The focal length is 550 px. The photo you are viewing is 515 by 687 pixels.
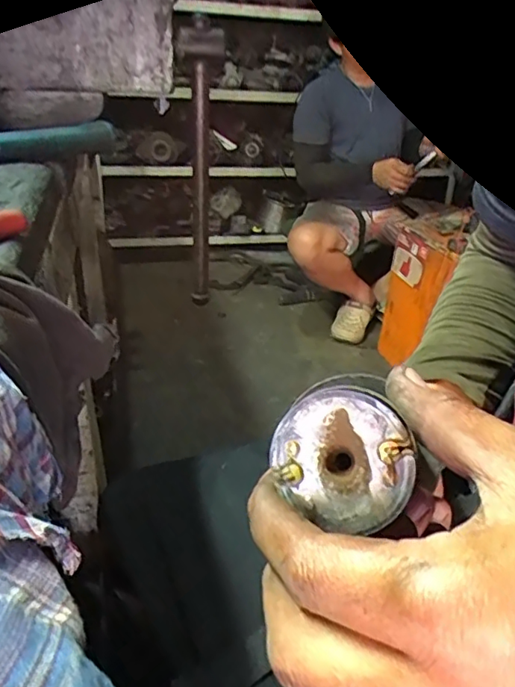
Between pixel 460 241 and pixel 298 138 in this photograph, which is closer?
pixel 460 241

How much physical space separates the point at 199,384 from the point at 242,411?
168 mm

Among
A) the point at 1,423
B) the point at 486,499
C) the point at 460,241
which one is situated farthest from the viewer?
the point at 460,241

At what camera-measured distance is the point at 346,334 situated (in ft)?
7.007

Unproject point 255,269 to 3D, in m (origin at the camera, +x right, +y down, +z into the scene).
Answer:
(-0.009, -0.372, 2.761)

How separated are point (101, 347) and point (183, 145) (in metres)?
2.593

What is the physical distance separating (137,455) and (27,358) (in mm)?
1403

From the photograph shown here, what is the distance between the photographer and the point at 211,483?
50.8 centimetres

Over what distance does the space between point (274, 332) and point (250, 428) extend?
1.720ft

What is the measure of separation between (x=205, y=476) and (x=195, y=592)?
0.109 metres

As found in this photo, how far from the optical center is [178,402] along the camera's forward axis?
172.3cm

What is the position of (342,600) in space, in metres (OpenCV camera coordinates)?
(0.022, 0.066, 0.141)

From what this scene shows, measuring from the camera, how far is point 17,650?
0.422 feet

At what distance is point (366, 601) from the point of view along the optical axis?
0.136 meters

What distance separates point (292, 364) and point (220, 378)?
33.0 centimetres

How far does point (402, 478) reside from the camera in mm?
181

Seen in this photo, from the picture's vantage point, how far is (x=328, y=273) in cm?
209.9

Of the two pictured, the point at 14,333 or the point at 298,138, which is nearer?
the point at 14,333

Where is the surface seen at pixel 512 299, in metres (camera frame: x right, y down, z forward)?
(0.184, -0.032, 0.399)

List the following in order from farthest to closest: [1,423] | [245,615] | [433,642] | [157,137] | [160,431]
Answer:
[157,137], [160,431], [245,615], [1,423], [433,642]

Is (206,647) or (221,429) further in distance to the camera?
(221,429)

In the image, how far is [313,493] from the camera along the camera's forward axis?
188 mm

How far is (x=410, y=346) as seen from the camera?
5.968ft
